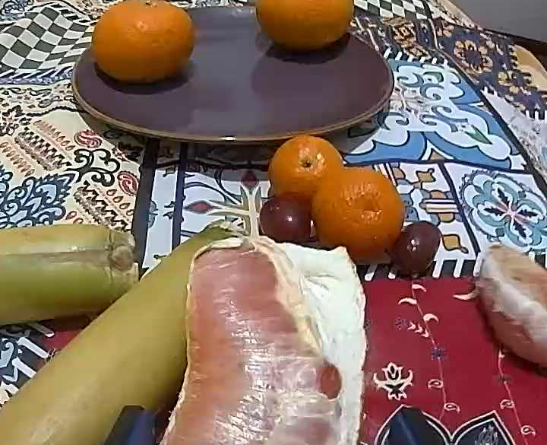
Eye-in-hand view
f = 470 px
In this picture, how far from the camera is the spot at (252, 172)?

About 0.232 meters.

Which has more distance from the camera: the spot at (463, 71) or the spot at (138, 128)?

The spot at (463, 71).

Give me the range from the camera to the spot at (418, 293).

About 0.178 meters.

From where this photo was taken, how far away is the spot at (181, 198)?

About 0.209 meters.

Ranking the spot at (492, 256) and the spot at (216, 183) by distance from the camera, which comes out farther?

The spot at (216, 183).

If I drew a straight line from the spot at (463, 71) to the spot at (252, 172), how long would it be?

About 0.216 meters.

How far apart, point to point, are the spot at (216, 183) and the spot at (492, 256)?

About 0.128 meters.

